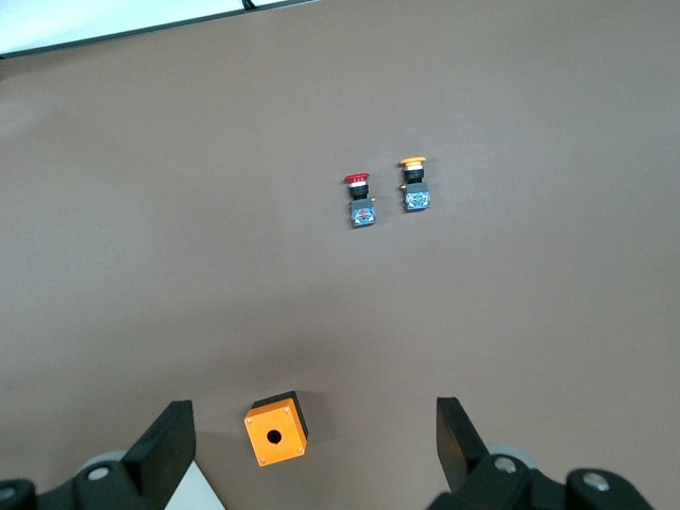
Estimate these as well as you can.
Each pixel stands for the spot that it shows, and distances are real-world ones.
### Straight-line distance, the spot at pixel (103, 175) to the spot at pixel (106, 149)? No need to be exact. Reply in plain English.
Measured point to point, the spot at pixel (103, 175) and the spot at pixel (106, 149) are 4 cm apart.

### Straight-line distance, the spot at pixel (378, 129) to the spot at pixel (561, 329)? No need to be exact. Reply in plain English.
Measured point to point, the spot at pixel (378, 129) and the spot at pixel (561, 329) are 43 cm apart.

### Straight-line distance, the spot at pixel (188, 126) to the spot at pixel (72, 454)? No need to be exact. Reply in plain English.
Measured point to point, the spot at pixel (188, 126) and the spot at pixel (72, 454) are 57 cm apart.

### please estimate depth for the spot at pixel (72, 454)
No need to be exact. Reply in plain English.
The estimated depth of the spot at pixel (72, 454) from the camera is 68 cm.

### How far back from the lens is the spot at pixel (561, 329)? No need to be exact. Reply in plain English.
The spot at pixel (561, 329) is at a depth of 64 cm.

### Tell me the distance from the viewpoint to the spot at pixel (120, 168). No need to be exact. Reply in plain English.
The scene depth at the spot at pixel (120, 168) is 65 cm.

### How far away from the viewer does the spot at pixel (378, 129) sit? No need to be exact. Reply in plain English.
Seen from the camera, the spot at pixel (378, 129) lies at a depth of 63 cm.

